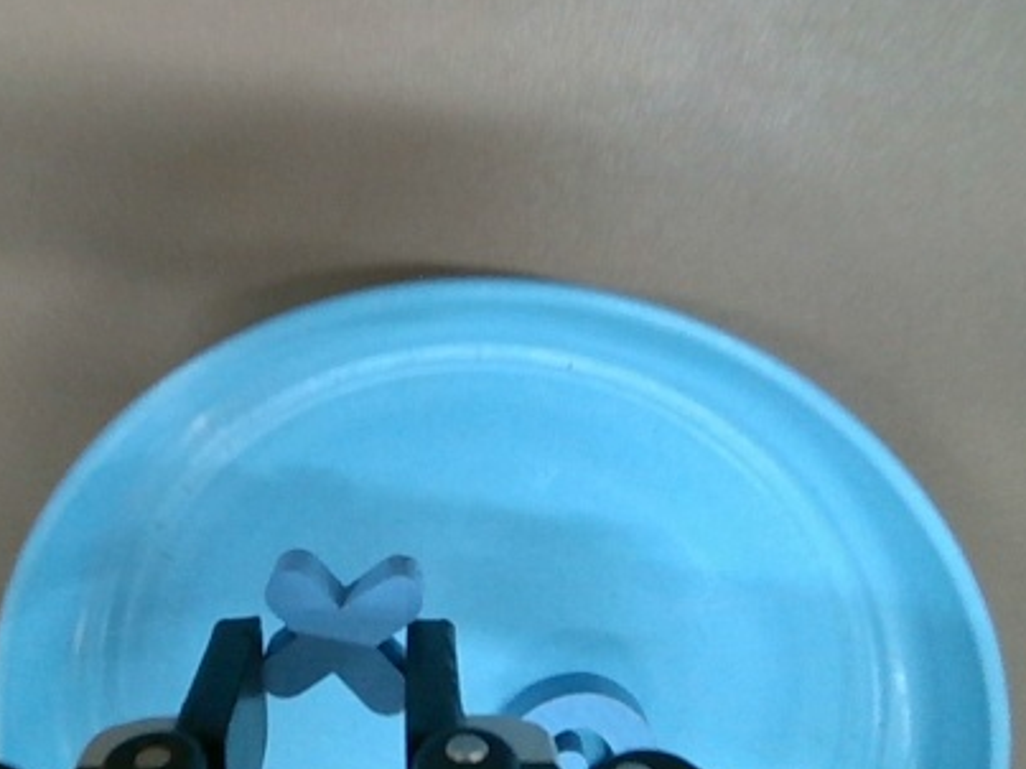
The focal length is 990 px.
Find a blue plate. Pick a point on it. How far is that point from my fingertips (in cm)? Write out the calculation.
Where the fingertips would meet: at (332, 678), depth ≈ 16.4 cm
Blue plate: at (632, 505), depth ≈ 19.7 cm
Ahead = object depth - fingertip depth = 19.7 - 16.4 = 3.3 cm
Right of the fingertips ≈ 5.8 cm
Down from the fingertips ≈ -2.3 cm
Distance = √(ahead² + right² + down²) = √(3.3² + 5.8² + (-2.3)²) = 7.1 cm
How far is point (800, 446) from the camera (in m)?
0.183
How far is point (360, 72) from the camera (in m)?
0.189
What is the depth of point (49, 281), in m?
0.201
